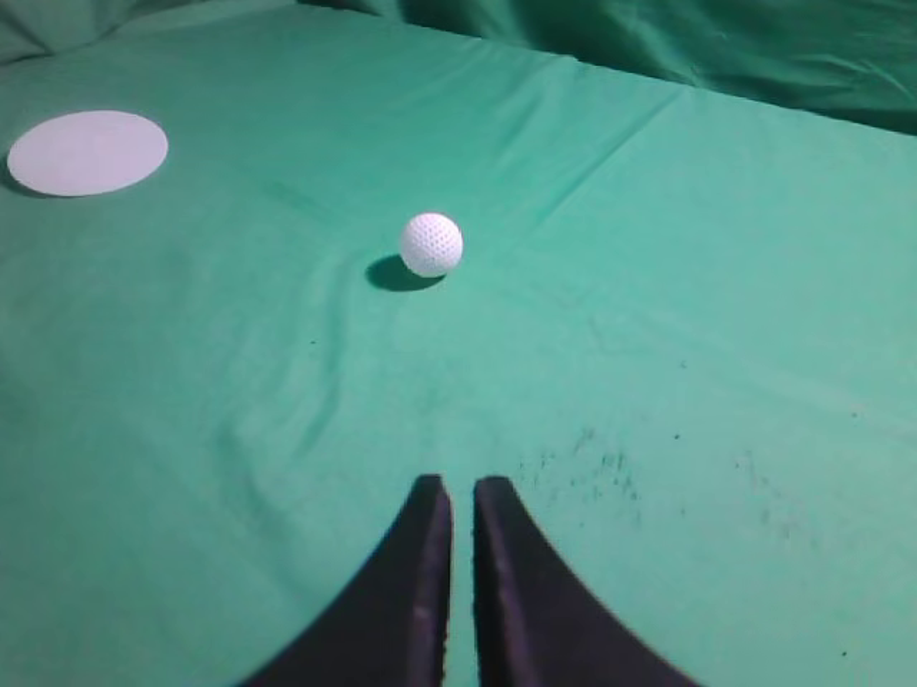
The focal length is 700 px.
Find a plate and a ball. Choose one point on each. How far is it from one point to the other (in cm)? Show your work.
Plate: at (86, 152), depth ≈ 56.7 cm
Ball: at (431, 242), depth ≈ 42.7 cm
Difference across the image ≈ 29.5 cm
Depth difference = 56.7 - 42.7 = 14.0 cm
Straight-line distance = √(difference across the image² + depth difference²) = √(29.5² + 14.0²) = 32.7 cm
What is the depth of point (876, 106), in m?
0.607
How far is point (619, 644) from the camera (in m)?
0.070
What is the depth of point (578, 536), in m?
0.310
